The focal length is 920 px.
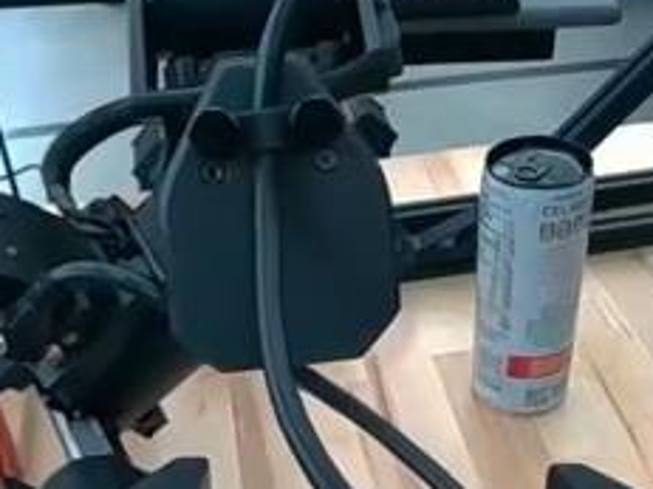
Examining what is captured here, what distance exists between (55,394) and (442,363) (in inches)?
13.05

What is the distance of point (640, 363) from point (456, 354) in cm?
11.3

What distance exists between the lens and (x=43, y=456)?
1.751ft

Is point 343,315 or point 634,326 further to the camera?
point 634,326

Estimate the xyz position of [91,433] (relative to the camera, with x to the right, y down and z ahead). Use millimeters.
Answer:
(-79, 64, 300)

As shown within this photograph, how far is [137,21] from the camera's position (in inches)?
11.12

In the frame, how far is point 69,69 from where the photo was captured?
3.21 m

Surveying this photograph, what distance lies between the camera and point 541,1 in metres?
0.92

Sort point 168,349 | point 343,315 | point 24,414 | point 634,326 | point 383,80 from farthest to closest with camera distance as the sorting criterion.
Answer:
point 634,326
point 24,414
point 168,349
point 383,80
point 343,315

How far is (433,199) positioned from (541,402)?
0.23m

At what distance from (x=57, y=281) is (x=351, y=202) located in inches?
3.89

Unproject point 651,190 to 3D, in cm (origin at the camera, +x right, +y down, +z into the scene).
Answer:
(24.7, -3.9, 71.4)

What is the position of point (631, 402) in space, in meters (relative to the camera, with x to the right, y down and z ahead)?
(0.181, 0.095, 0.544)

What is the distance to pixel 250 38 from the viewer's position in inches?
11.35

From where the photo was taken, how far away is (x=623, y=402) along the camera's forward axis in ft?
1.78

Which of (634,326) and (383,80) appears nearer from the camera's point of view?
(383,80)

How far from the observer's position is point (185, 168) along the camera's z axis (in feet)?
0.70

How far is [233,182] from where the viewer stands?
0.711 feet

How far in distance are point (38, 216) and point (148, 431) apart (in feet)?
0.28

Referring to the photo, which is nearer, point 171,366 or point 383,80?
point 383,80

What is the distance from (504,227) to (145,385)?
0.24m

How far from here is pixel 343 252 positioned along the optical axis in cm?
22.0

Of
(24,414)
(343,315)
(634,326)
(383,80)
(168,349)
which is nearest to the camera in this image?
(343,315)
